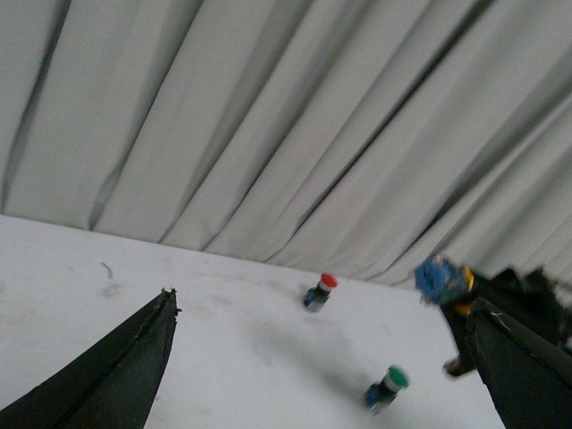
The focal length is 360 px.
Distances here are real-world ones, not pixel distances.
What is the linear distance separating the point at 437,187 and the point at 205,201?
0.488 m

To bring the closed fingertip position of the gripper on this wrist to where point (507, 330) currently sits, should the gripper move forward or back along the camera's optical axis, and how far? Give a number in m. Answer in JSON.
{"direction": "back", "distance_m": 0.018}

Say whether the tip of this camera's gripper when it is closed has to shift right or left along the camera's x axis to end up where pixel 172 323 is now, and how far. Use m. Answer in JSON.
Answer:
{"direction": "left", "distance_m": 0.041}

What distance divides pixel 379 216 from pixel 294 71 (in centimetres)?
40.2

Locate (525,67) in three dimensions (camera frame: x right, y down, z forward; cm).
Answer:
(44.1, -28.1, 65.3)

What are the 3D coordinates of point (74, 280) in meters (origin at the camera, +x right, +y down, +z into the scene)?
(-0.290, 0.083, 0.484)

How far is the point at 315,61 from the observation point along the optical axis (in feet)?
1.668

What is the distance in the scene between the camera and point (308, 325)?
0.667 m

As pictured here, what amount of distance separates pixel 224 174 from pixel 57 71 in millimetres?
250

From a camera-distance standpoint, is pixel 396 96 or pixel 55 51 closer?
pixel 55 51

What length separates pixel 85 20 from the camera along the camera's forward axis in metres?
0.385

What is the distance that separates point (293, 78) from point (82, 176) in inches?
12.87

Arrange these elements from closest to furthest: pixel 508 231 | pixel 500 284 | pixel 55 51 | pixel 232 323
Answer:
pixel 500 284, pixel 55 51, pixel 232 323, pixel 508 231

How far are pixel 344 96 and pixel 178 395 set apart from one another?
465 mm

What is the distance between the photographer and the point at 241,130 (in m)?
0.519

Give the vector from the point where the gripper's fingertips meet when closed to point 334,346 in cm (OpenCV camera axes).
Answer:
(7.9, 21.1, 55.0)

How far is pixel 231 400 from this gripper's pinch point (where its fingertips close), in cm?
41.5

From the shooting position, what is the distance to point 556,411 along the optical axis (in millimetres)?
71

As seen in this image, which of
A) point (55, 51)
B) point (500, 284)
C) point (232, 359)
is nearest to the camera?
point (500, 284)

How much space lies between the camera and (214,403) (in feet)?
1.432

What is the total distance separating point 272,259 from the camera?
0.755 m

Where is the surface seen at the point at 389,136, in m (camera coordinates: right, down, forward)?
(0.184, -0.149, 0.637)

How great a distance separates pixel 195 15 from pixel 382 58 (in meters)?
0.268

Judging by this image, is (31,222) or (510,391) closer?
(510,391)

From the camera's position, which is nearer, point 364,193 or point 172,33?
point 172,33

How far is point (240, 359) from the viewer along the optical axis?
518 mm

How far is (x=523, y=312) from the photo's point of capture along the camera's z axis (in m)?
0.328
